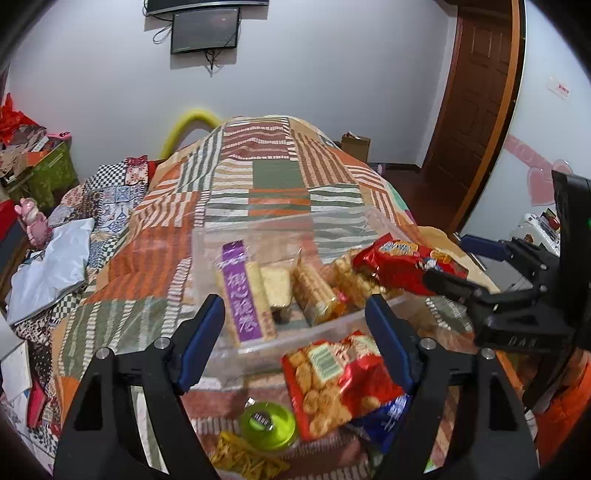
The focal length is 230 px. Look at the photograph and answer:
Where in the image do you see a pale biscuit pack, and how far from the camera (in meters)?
(275,283), 0.240 meters

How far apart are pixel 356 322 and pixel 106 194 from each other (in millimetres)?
960

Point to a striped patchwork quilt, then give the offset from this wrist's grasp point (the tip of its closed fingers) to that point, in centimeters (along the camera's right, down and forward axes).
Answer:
(273, 174), offset (-5.0, -17.7, 35.8)

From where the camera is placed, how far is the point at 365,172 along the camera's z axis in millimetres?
547

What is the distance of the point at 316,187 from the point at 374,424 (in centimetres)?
43.7

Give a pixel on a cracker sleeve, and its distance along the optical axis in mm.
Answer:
(314,292), 233 mm

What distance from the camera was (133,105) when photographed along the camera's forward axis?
96.8 cm

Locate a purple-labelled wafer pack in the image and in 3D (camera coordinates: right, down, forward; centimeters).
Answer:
(242, 292), at (-4.8, 4.8, 19.6)

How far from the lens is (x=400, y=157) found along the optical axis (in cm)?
204.0

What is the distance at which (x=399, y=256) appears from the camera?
201 millimetres

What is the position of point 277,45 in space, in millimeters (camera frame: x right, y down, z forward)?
(-117, -1214, 1045)

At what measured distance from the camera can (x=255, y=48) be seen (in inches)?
40.29

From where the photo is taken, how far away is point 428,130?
72.77 inches

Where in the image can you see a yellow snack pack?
[240,458]

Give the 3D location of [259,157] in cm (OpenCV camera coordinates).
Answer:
(-8.9, -19.2, 51.4)

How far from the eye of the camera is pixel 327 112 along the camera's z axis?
150.0 centimetres

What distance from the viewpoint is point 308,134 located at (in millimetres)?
683

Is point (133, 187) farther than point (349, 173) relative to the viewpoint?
Yes

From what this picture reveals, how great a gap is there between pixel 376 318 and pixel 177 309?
0.240 metres

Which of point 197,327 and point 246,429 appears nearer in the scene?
point 197,327

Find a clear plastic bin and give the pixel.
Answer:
(222, 259)

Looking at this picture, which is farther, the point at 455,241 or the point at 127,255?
the point at 455,241

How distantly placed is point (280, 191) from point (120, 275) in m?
0.338
